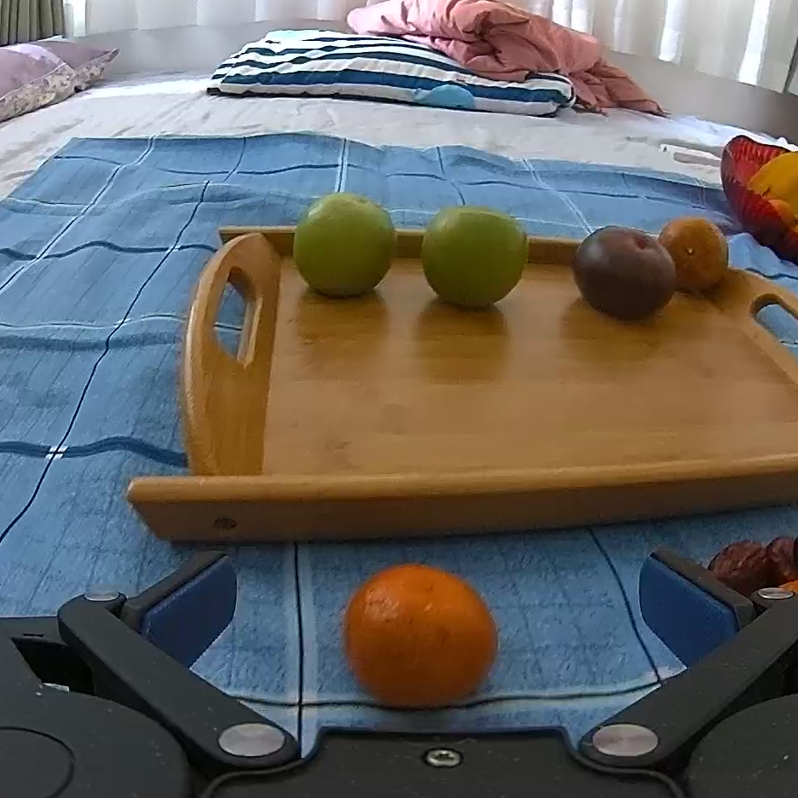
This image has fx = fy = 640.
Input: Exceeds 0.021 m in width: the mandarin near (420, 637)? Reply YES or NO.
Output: YES
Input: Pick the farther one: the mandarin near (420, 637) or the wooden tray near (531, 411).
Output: The farther one is the wooden tray.
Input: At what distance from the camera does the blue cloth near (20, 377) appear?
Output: Estimated at 26.9 cm.
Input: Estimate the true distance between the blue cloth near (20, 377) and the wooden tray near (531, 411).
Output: It's about 25.2 cm.
